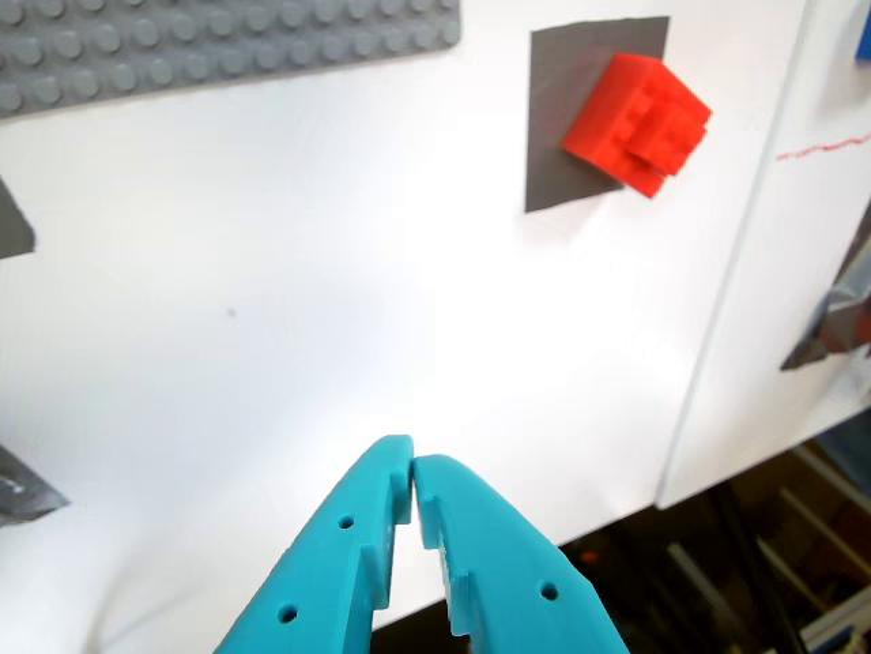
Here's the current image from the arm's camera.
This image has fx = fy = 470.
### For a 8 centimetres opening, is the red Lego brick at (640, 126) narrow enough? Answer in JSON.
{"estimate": true}

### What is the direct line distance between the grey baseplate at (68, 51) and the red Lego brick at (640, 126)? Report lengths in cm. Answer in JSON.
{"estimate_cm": 13.9}

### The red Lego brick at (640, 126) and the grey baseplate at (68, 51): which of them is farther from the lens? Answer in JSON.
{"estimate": "red Lego brick"}

